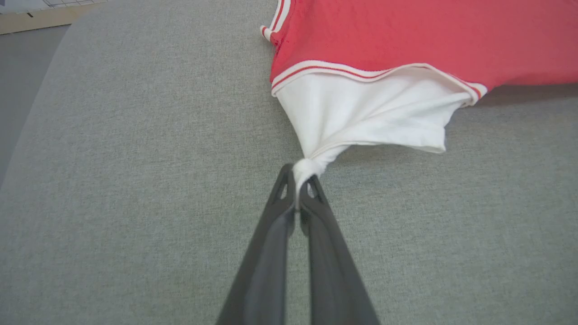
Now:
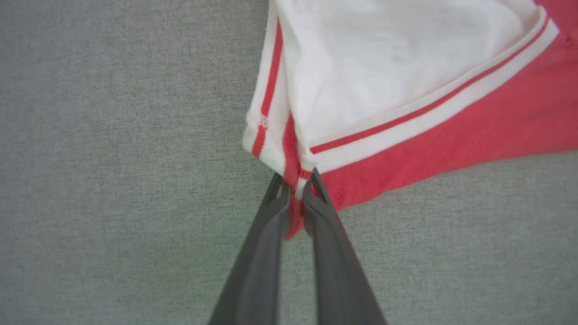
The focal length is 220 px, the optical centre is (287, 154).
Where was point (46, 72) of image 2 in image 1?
[150, 171]
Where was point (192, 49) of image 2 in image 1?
[264, 158]
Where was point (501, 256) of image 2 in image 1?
[499, 296]
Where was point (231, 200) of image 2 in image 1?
[296, 266]
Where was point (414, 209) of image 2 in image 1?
[430, 264]
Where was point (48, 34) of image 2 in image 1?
[153, 144]
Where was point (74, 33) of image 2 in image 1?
[175, 144]
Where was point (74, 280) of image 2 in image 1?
out of view
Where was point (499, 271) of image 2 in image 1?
[501, 310]
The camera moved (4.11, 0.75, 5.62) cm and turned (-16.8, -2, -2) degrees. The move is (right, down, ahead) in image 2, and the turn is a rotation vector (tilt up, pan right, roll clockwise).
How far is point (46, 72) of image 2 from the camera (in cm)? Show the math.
Match in image 1: (150, 171)
Lens distortion: too large to triangulate
Depth ≈ 12.9 cm
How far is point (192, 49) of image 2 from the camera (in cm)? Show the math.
Match in image 1: (264, 158)
Lens distortion: small
Without the rotation = (264, 158) rotated by (16.8, 2, 2) degrees = (272, 91)
Parallax in x = 272 − 192 = 80 px
Pixels from centre = 272 − 287 = -15 px
Depth = (focal length × move right − pixels from centre × move ahead) ÷ parallax = (220 × 4.11 − (-15) × 5.62) ÷ 80 = (904.2 − (-84.3)) ÷ 80 = 988.5 ÷ 80 = 12.4 cm
